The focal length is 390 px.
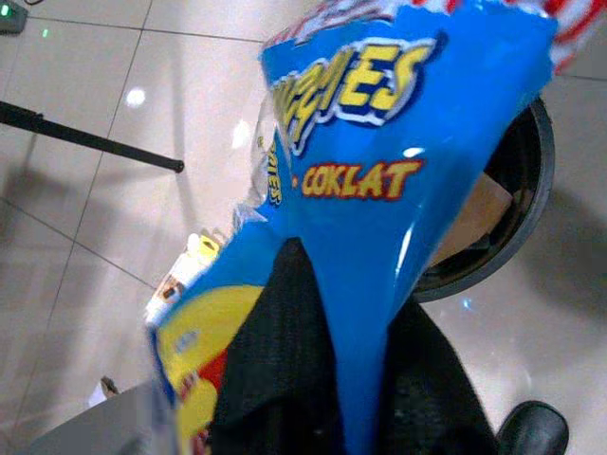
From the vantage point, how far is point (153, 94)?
0.919m

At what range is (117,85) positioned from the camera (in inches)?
38.72

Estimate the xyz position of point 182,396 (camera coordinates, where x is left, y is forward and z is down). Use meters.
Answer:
(0.032, 0.094, 0.044)

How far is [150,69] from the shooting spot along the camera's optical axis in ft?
3.066

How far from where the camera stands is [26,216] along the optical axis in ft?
3.639

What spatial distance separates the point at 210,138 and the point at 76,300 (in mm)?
568

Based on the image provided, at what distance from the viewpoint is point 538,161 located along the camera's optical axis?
13.09 inches

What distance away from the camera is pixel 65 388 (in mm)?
949

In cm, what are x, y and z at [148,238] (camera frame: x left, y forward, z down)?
(37.3, 87.6, 3.7)

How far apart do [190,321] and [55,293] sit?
3.681 ft

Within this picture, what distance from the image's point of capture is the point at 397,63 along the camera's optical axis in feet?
0.231

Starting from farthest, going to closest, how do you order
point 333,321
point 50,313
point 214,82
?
point 50,313 > point 214,82 > point 333,321

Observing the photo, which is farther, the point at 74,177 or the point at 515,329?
the point at 74,177

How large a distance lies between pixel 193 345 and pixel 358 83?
0.255ft

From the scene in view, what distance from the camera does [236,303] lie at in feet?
0.341

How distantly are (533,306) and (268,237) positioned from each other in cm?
53.5

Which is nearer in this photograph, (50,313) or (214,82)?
(214,82)

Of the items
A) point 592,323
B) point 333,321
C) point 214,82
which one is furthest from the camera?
point 214,82

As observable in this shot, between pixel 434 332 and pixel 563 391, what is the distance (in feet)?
1.905

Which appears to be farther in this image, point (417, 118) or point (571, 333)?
point (571, 333)

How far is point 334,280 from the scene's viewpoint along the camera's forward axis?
6.5 centimetres

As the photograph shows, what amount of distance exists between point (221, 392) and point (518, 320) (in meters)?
0.577

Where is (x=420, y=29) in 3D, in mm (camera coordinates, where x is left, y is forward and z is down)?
(-21, 70, -36)
